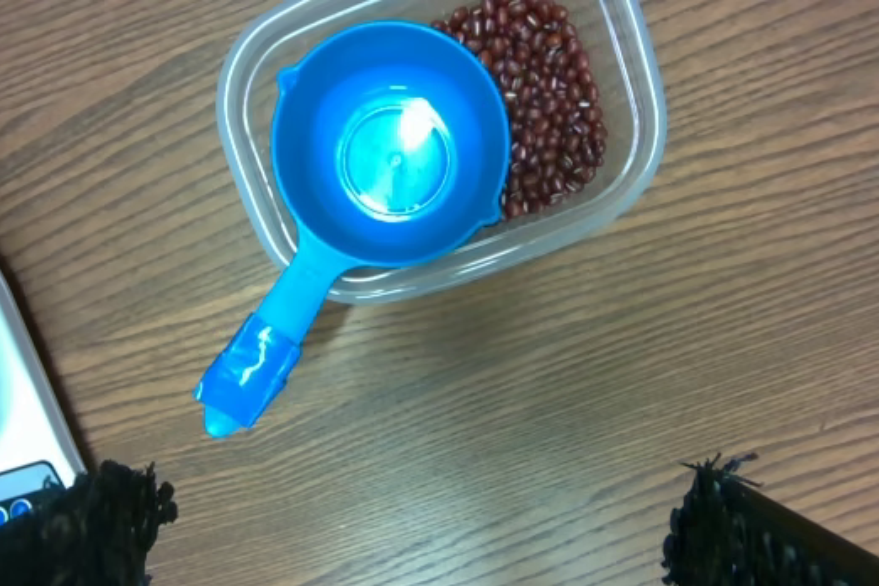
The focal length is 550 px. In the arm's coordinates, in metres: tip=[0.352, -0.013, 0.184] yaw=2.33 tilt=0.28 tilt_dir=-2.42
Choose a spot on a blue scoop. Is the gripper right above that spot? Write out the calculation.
Blue scoop: pixel (388, 128)
Going straight down, the gripper lands at: (420, 311)
Offset right in the image ≈ -0.014 m
Offset up in the image ≈ 0.085 m
Image right, in the arm's axes = (cos(yaw), sin(yaw)) = (cos(2.33), sin(2.33)) = (-0.688, 0.725)
Image up, in the arm's axes = (-sin(yaw), cos(yaw)) = (-0.725, -0.688)
Move = offset right × image right + offset up × image up = -0.014 × (-0.688, 0.725) + 0.085 × (-0.725, -0.688) = (-0.052, -0.069) m
New position = tip + move = (0.352, -0.013) + (-0.052, -0.069) = (0.300, -0.082) m
Distance to move = √((-0.052)² + (-0.069)²) = 0.086 m
Lined up (within 0.02 m)? 0.086 ≥ 0.02, so no
